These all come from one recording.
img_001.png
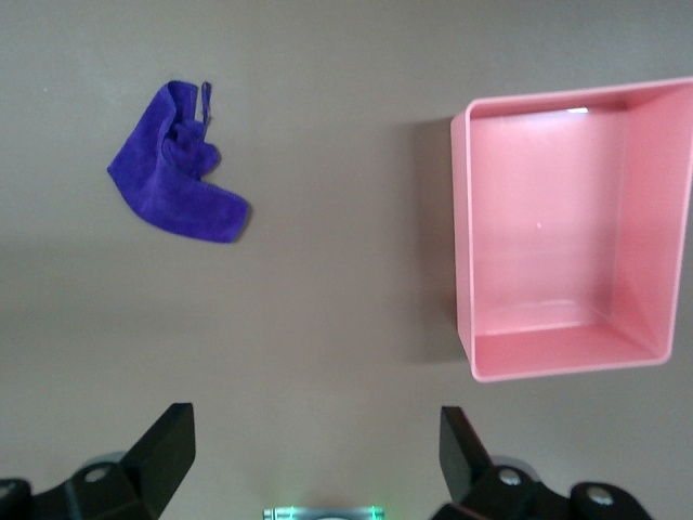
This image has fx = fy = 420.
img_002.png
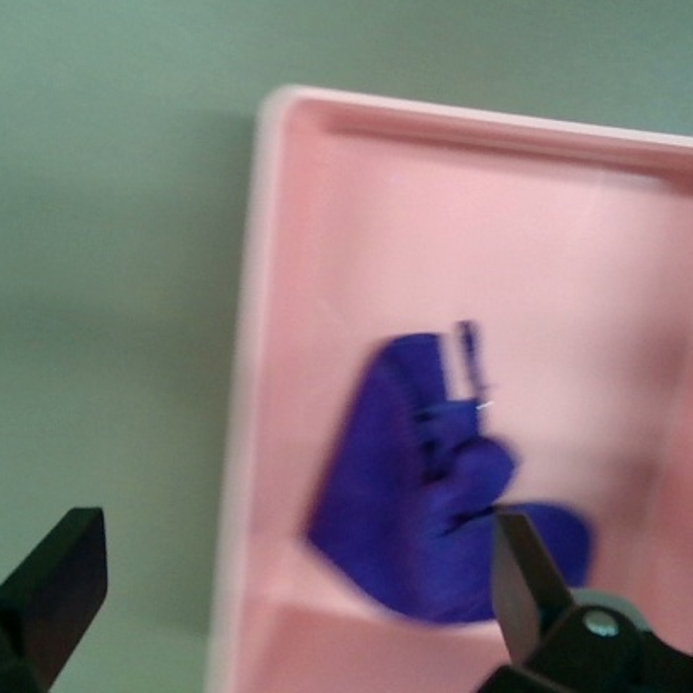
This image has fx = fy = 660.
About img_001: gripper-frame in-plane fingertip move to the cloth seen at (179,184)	Left by 19.2cm, then up by 11.2cm.
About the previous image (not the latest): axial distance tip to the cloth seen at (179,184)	35.9cm.
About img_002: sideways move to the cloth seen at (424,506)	Right by 5.1cm.
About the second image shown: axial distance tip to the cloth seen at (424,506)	17.1cm.
